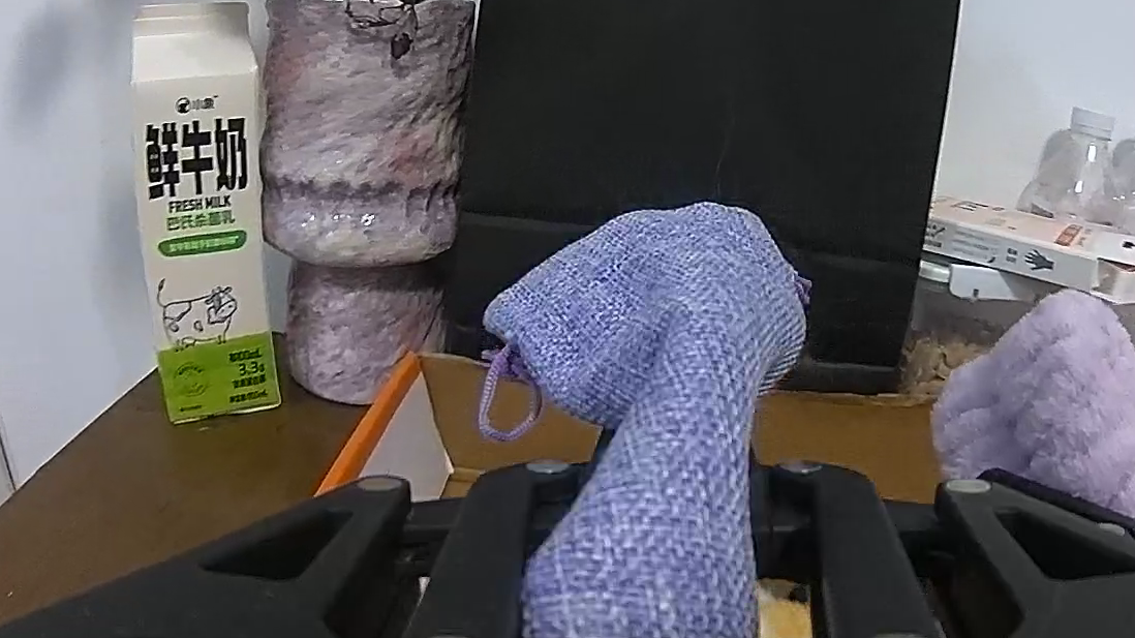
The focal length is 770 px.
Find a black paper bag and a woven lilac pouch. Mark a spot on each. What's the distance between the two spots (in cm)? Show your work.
Black paper bag: at (686, 35), depth ≈ 39.4 cm
Woven lilac pouch: at (657, 325), depth ≈ 13.6 cm
Offset across the image ≈ 12.2 cm
Depth offset = 39.4 - 13.6 = 25.8 cm
Distance = √(offset across the image² + depth offset²) = √(12.2² + 25.8²) = 28.5 cm
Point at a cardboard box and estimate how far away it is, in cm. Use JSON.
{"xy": [417, 431], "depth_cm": 34.1}
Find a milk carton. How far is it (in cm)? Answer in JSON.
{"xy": [198, 123], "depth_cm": 35.1}
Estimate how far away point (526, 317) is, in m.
0.151
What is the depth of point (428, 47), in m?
0.395
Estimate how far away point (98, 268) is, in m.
0.532
